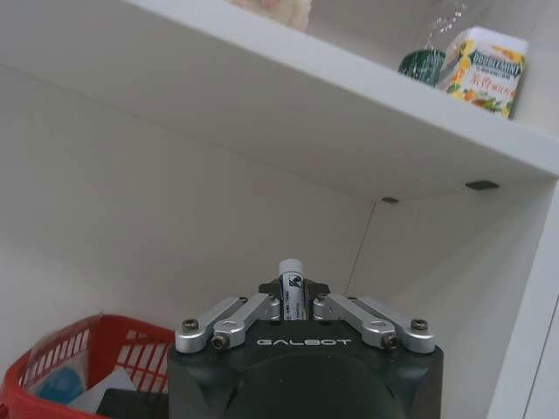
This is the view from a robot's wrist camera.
Question: The pen located at (290, 285): less than 0.1 metres from camera? Return JSON.
Answer: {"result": false}

Question: For this image, determine the depth of the spot at pixel (385, 270). Answer in meters. Return JSON.
Answer: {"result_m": 0.302}

Question: hey which is further back, the spot at pixel (327, 58) or the spot at pixel (350, 265)
Return JSON.
Answer: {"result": "spot at pixel (350, 265)"}

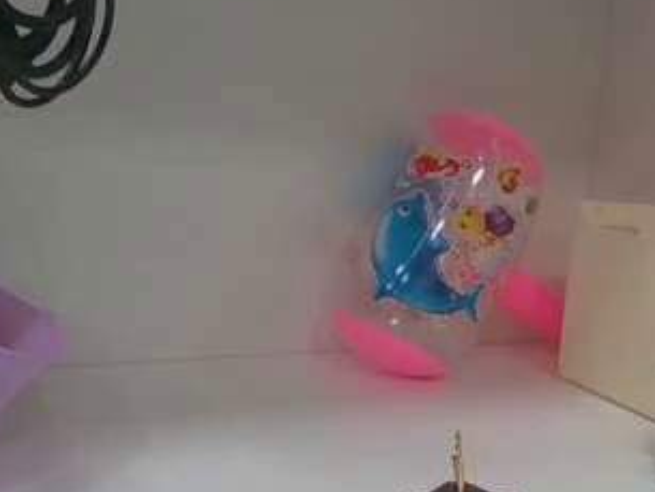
Question: The spot at pixel (35, 224): less than 1 metre from camera? Return JSON.
Answer: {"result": true}

Question: For this image, determine the depth of the spot at pixel (318, 117). Answer in meters. Return JSON.
Answer: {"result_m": 0.536}

Question: hey which is further back, the spot at pixel (181, 76) or the spot at pixel (59, 443)
Return JSON.
Answer: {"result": "spot at pixel (181, 76)"}

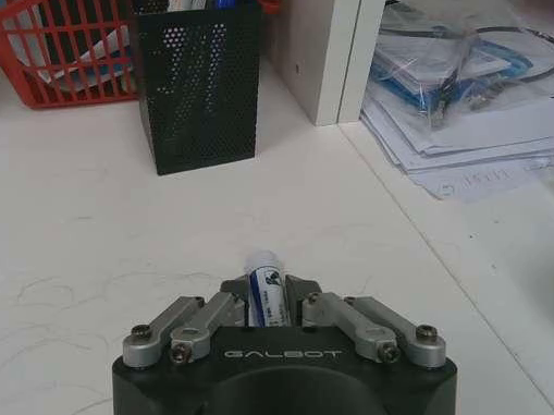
Question: The plastic sleeve located at (470, 90): less than 0.7 metres from camera? Return JSON.
Answer: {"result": true}

Question: For this image, determine the depth of the red basket located at (36, 25). Answer in meters. Return JSON.
Answer: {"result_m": 0.240}

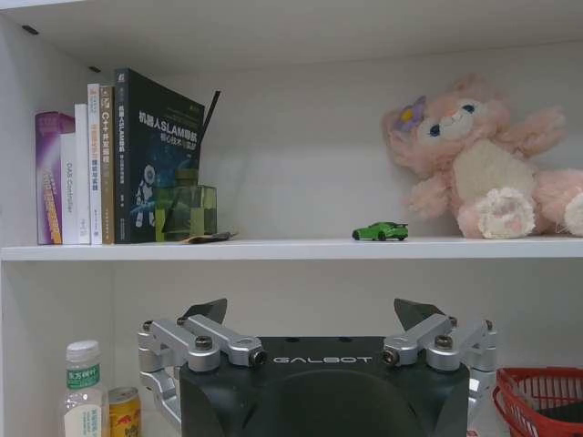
Question: The green toy car located at (380, 231): less than 1 metre from camera? Return JSON.
Answer: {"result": true}

Question: For this image, determine the depth of the pink plush toy located at (478, 164). Answer in meters. Return JSON.
Answer: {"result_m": 0.515}

